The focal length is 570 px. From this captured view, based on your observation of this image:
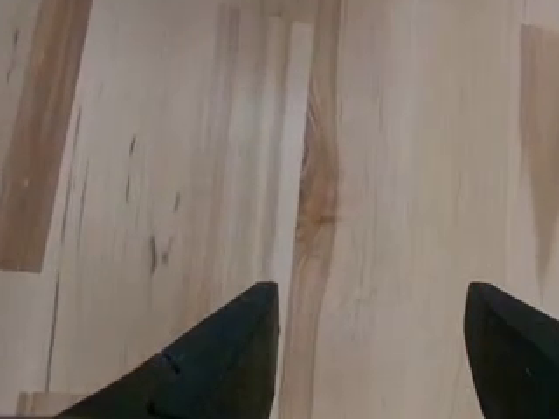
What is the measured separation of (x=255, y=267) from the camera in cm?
21.5

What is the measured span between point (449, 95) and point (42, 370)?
0.625 feet

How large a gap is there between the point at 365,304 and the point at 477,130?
0.297ft

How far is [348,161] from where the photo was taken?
0.228 meters

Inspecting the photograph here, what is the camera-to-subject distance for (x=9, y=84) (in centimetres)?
21.7

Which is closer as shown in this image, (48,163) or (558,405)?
(558,405)

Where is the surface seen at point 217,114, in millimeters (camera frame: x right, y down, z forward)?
(-24, -37, 225)

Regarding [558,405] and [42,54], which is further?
[42,54]

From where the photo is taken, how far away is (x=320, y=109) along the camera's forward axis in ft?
0.756

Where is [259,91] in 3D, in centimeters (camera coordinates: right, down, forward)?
(-0.7, -4.7, 22.9)

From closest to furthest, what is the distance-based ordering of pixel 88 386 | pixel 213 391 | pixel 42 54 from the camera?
pixel 213 391 < pixel 88 386 < pixel 42 54

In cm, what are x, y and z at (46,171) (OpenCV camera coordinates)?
(-8.4, -1.4, 21.3)

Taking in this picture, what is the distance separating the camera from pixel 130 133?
21.9 centimetres

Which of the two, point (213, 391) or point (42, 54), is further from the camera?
point (42, 54)

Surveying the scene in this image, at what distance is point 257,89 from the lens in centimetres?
22.9

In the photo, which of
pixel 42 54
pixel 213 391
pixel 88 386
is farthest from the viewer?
pixel 42 54

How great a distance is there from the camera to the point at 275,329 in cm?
10.2

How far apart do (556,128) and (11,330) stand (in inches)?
9.16

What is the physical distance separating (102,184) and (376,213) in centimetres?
10.5

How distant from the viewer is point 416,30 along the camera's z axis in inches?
9.57

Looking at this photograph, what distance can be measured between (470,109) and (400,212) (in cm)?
5.7

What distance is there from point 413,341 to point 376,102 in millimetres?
99

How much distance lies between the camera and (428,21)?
0.803ft
